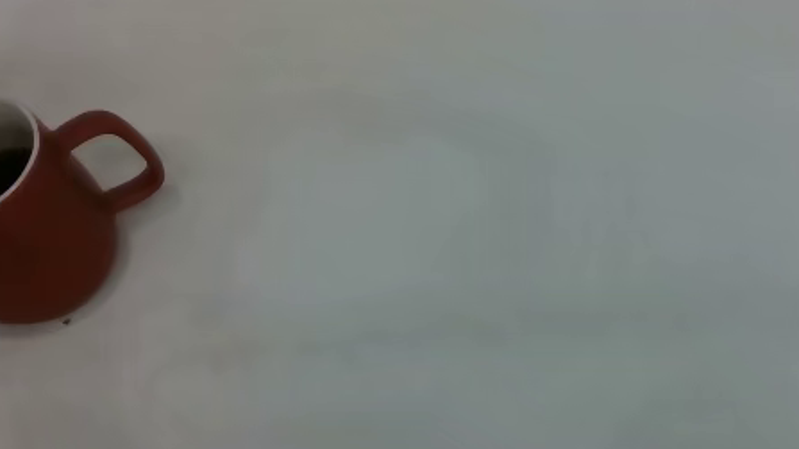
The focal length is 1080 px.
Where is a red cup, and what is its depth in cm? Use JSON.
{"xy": [38, 237], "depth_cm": 52.9}
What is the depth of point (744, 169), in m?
0.607
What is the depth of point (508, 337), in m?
0.560
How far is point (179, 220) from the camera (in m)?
0.603
